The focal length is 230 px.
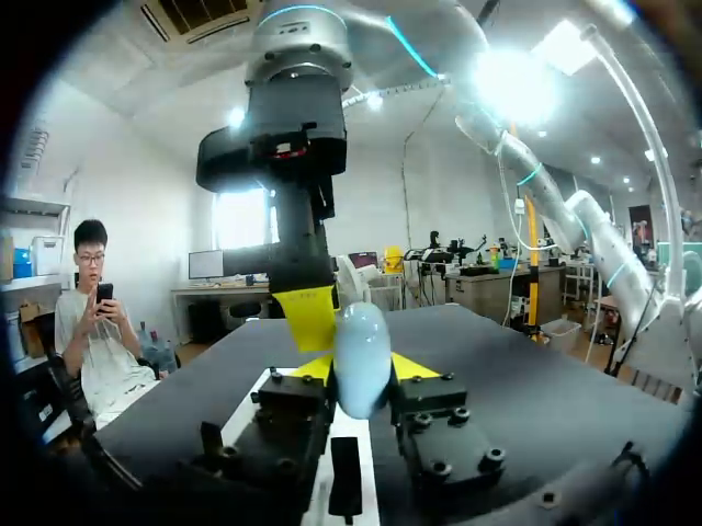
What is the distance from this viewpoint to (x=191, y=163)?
2269 mm

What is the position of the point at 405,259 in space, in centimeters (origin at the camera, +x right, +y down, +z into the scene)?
(42.5, -8.5, 220.8)

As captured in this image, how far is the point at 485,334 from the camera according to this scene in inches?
16.38

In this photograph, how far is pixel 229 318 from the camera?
2.458 m

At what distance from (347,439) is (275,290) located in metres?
0.122

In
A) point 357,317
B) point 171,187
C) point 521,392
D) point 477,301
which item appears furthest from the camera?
point 171,187

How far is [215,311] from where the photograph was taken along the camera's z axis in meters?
2.403

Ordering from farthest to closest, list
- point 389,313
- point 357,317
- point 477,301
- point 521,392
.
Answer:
point 477,301
point 389,313
point 521,392
point 357,317

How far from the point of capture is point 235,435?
0.164 meters

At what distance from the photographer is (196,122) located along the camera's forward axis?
1.728m

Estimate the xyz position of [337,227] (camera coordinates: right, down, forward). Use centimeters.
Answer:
(-29.0, -49.1, 275.3)

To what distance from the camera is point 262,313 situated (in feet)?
7.001

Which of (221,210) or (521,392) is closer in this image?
(521,392)

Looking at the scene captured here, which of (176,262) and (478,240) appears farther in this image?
(478,240)

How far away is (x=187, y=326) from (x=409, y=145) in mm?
3661

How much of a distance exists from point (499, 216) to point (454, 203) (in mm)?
695

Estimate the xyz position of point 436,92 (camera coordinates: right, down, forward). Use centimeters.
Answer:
(84.9, -199.7, 196.2)

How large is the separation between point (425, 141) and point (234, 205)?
8.949ft

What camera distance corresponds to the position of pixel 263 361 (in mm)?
376

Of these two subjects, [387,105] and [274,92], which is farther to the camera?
[387,105]

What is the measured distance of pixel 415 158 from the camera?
269.3cm

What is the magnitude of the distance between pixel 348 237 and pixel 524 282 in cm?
197.9

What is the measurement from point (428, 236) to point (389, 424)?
269.5cm
